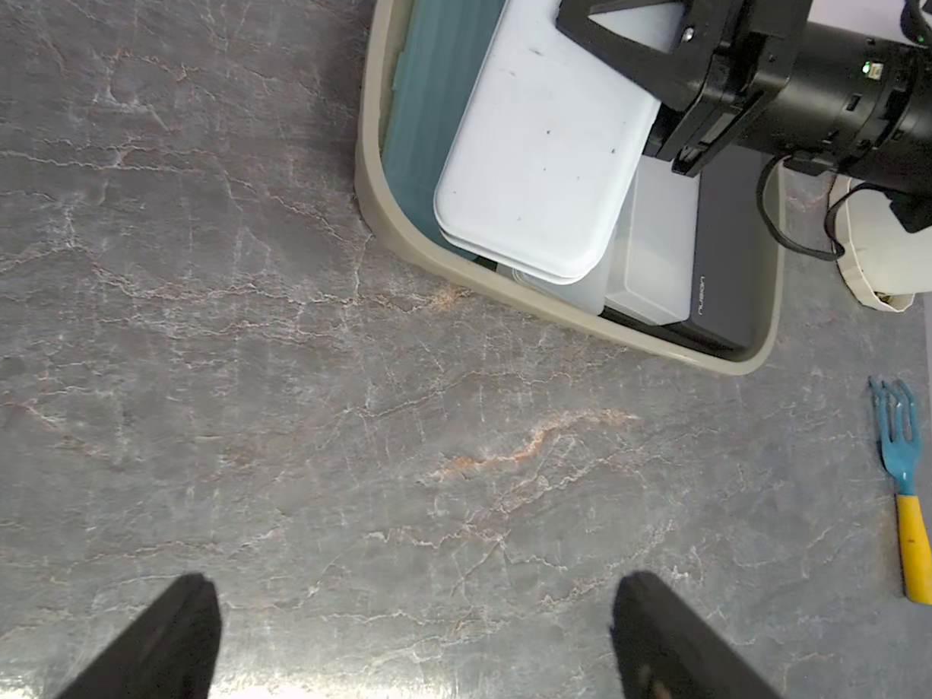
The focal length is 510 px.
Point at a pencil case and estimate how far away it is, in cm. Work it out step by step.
Pixel: (540, 122)
Opposite edges: (494, 34), (646, 91)
Size in pixels = √((646 − 494)² + (91 − 34)²) = 162 px
Real size ≈ 7.9 cm
Distance = focal length × real size ÷ size in pixels = 510 × 7.9 ÷ 162 = 24.9 cm
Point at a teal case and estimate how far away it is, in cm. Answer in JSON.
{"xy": [446, 58], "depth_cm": 33.1}
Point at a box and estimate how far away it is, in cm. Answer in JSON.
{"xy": [371, 177], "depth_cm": 25.3}
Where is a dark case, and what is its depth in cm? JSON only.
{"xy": [722, 286], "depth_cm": 37.7}
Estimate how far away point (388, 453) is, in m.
0.305
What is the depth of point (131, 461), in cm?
24.7
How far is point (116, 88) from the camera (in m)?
0.266
